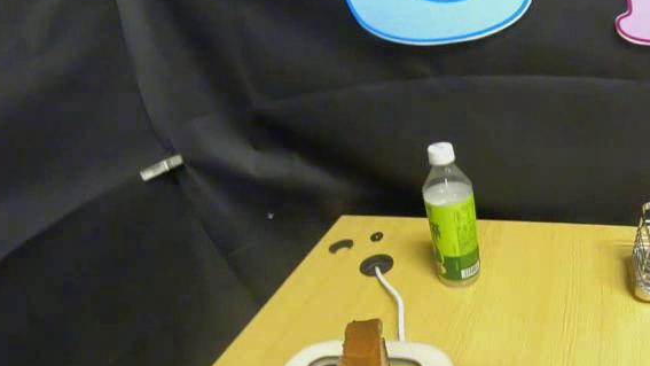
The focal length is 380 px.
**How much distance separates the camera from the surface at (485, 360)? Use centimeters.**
Approx. 33.6 centimeters

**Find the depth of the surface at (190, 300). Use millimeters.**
Approx. 802 millimeters

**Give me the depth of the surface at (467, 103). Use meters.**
Approx. 0.546 meters

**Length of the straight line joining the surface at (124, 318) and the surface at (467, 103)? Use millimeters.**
Approx. 796 millimeters

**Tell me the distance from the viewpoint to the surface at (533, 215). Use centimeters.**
Approx. 57.7 centimeters

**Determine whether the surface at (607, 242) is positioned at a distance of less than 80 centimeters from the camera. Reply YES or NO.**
YES

